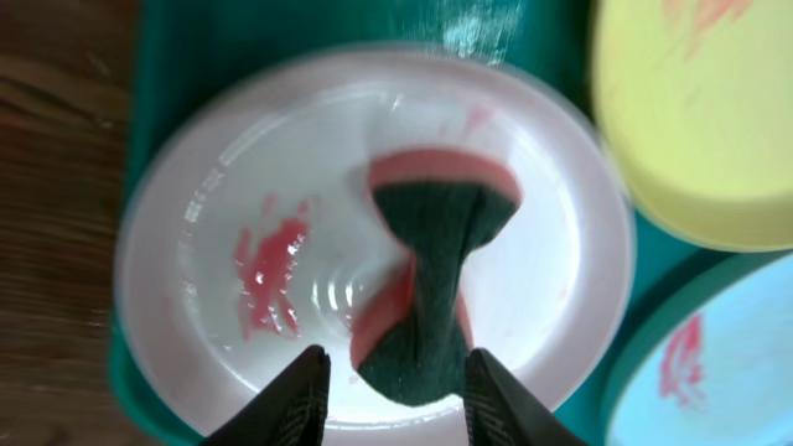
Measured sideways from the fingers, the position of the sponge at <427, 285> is 0.4 inches to the right.
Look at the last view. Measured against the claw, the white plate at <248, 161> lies left.
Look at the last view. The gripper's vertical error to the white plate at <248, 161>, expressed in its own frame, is 1.2 inches up.
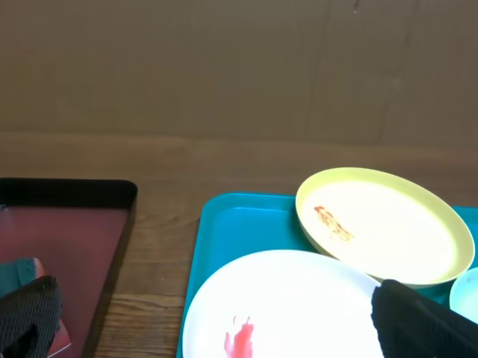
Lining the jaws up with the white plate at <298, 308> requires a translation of 2.8 inches to the right and 6.0 inches down.
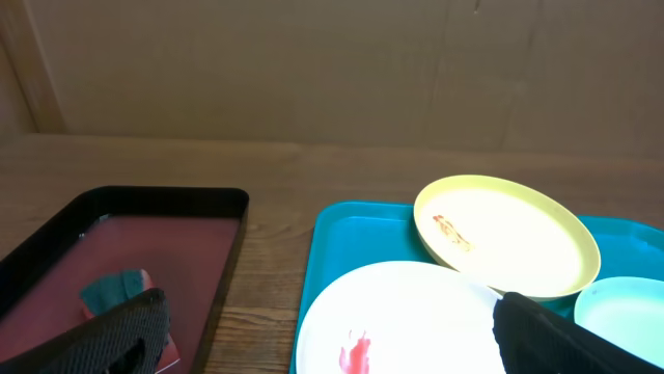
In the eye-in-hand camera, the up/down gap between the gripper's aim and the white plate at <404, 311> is 5.9 inches down.
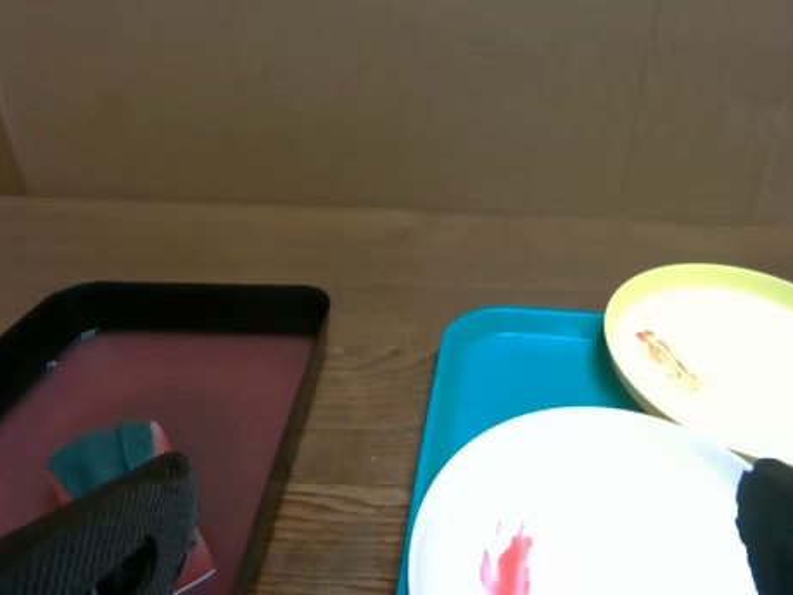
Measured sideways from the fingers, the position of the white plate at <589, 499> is 2.4 inches to the right.
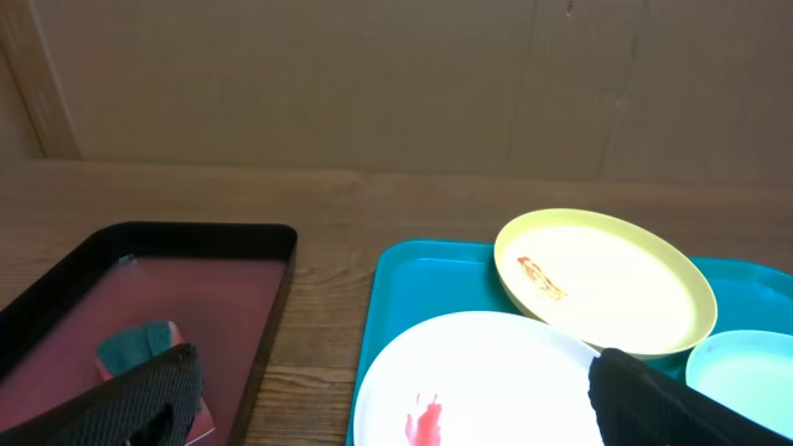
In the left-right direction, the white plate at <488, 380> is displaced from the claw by 2.6 inches to the right.
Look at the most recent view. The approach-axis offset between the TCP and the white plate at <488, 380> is 5.4 inches.
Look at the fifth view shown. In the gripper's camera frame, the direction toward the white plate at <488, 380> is down.
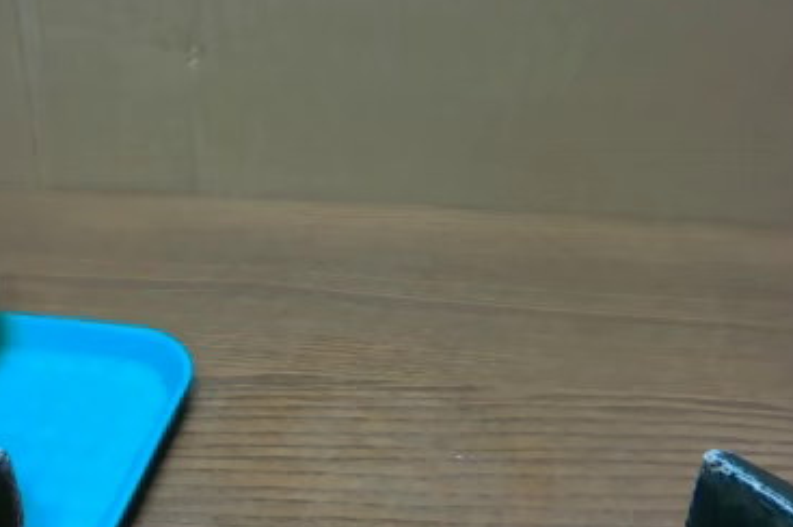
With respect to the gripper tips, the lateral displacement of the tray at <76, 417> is 5.6 inches to the left.
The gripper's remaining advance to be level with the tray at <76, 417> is 8.4 inches.
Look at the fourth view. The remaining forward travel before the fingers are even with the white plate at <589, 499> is 5.5 inches.
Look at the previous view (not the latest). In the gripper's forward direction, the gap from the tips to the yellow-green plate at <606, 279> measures 10.0 inches.
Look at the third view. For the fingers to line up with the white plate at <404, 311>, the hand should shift 2.4 inches to the right.
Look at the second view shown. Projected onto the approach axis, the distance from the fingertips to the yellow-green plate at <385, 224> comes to 9.9 inches.
